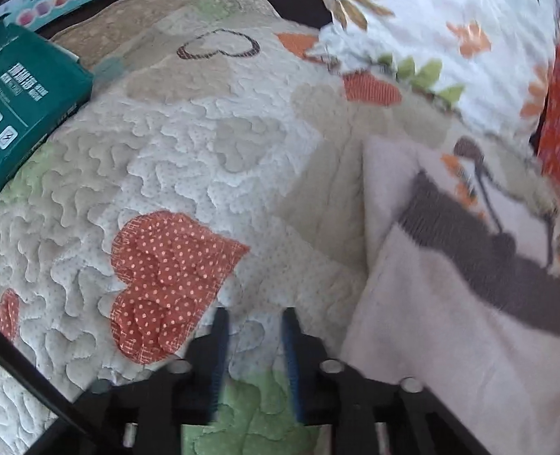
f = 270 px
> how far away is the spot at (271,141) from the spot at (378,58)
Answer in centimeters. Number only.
24.2
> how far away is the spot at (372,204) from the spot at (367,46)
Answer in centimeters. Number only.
26.2
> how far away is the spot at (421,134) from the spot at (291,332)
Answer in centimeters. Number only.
27.7
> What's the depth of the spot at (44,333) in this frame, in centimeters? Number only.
10.4
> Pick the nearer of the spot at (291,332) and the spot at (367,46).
spot at (291,332)
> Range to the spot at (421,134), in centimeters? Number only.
26.7
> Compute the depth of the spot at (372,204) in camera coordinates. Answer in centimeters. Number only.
18.8
